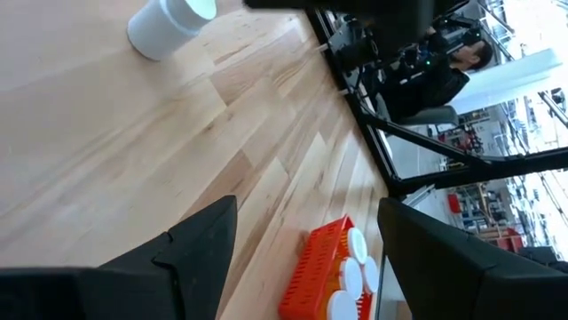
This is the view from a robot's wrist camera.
### How far in front of the end effector tip, along its axis, is the basket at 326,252 (m)?
about 0.188 m

### Tell me how far the end effector's fingertips are from the round white cap at 356,238. (in m)
about 0.269 m

### Tell me which way, left or right, the TCP should go for the basket.
right

### Which direction along the image's vertical axis must the gripper shift to point at the basket?
down

